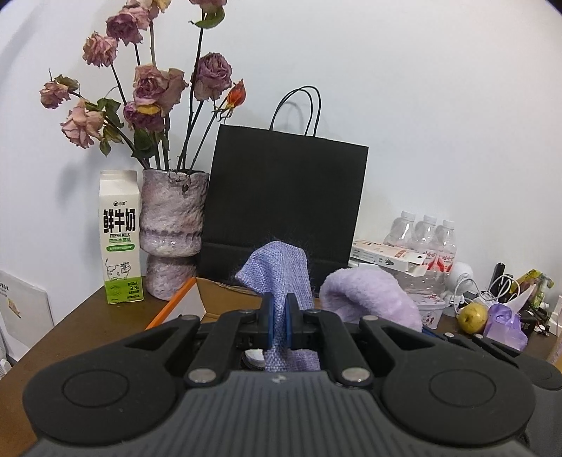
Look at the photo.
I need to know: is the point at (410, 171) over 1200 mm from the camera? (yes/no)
no
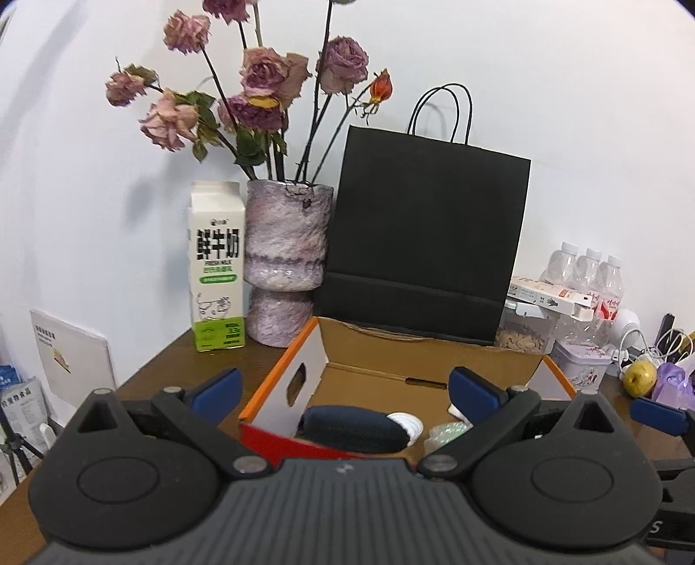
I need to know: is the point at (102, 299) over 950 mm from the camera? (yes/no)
no
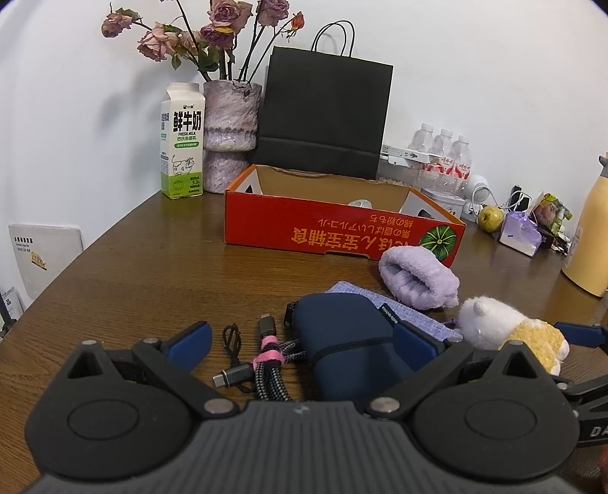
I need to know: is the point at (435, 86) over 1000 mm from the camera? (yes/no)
no
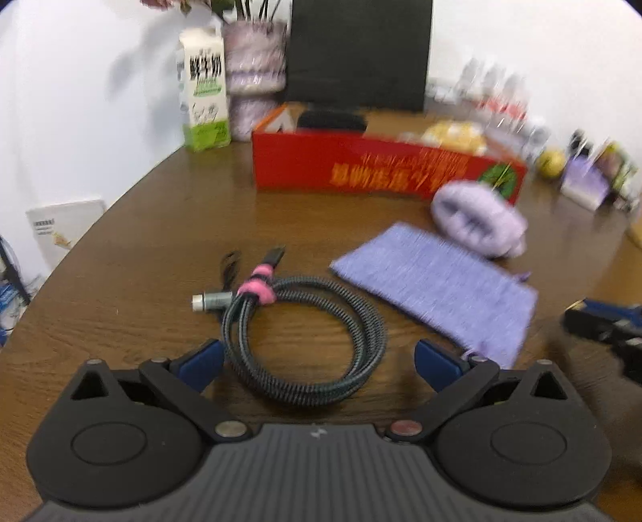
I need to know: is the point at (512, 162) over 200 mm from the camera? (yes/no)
yes
